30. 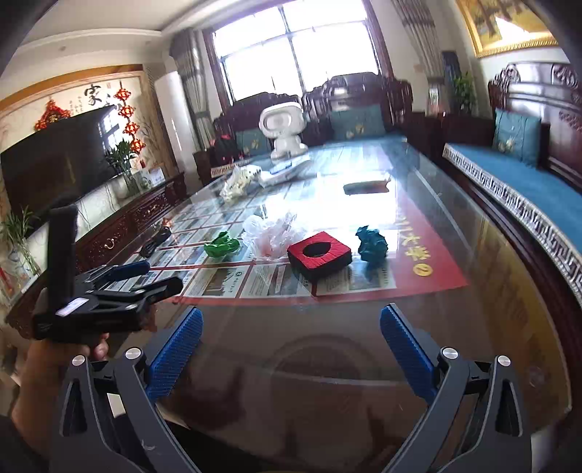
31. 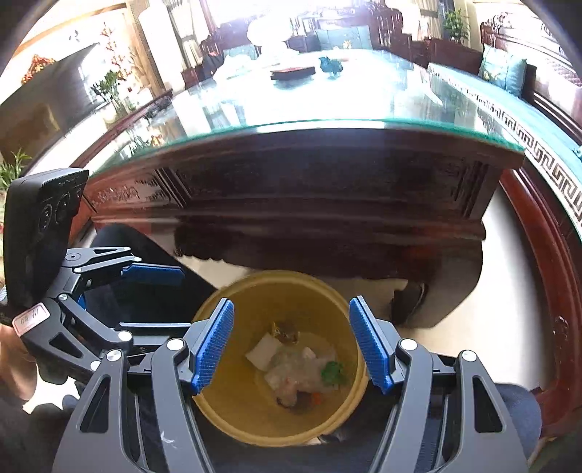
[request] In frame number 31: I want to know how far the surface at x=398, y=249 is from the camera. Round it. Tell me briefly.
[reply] It's 1 foot away.
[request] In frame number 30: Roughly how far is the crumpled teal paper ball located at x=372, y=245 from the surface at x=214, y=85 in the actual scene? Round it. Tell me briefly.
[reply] Roughly 9 feet in a straight line.
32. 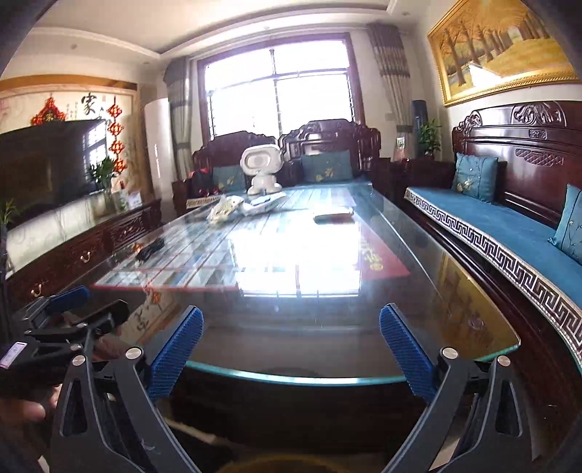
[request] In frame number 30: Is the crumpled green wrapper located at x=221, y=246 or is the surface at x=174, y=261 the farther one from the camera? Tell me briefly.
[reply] The surface at x=174, y=261, by depth.
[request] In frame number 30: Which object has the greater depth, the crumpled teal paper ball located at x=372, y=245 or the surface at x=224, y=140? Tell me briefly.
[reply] Looks like the surface at x=224, y=140.
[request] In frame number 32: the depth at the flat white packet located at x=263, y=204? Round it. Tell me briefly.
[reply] Somewhere near 3 feet.
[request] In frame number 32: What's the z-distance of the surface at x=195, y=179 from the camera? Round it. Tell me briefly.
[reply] I'd say 7 feet.
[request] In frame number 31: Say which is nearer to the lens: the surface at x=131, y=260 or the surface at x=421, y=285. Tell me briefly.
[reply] The nearer one is the surface at x=131, y=260.
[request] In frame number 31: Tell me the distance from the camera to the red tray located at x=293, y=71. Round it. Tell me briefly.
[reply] 1 foot.
